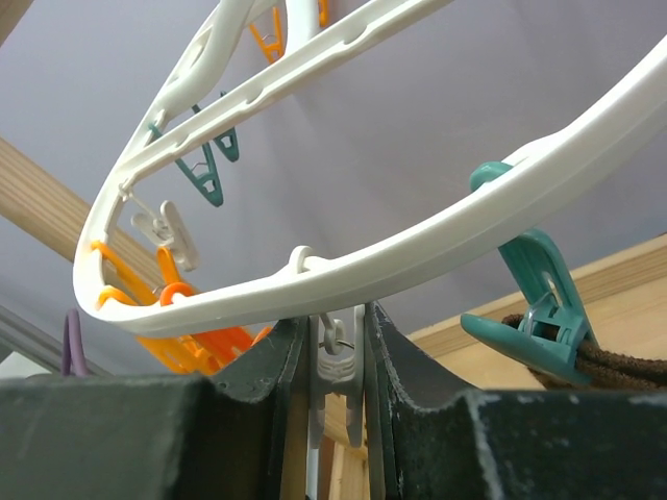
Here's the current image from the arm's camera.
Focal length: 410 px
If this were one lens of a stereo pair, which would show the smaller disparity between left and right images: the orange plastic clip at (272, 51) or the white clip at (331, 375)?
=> the orange plastic clip
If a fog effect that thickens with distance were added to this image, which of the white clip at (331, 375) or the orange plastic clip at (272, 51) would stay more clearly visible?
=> the white clip
